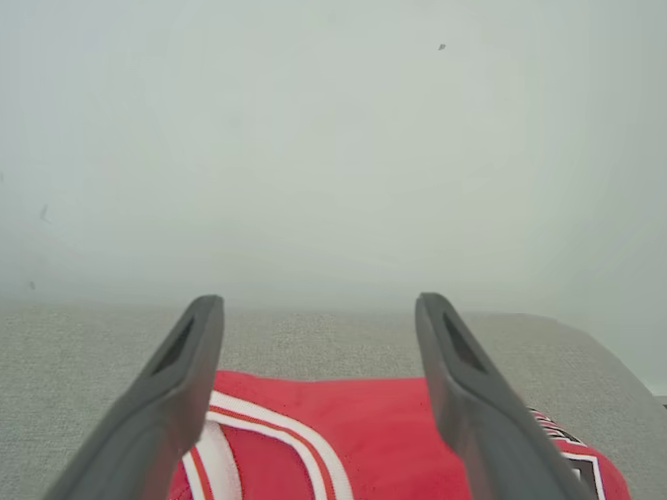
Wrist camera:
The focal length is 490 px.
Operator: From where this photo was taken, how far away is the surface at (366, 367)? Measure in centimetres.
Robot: The surface at (366, 367) sits about 34.8 centimetres away.
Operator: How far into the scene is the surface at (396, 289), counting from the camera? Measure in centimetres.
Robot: Estimated at 58.9 centimetres.
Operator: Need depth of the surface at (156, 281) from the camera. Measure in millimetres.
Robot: Estimated at 541 millimetres.
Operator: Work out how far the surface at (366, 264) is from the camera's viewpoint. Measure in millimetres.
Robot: Estimated at 564 millimetres.
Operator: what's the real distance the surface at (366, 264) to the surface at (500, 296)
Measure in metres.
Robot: I'd say 0.187 metres.
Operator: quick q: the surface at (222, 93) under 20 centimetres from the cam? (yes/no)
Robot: no
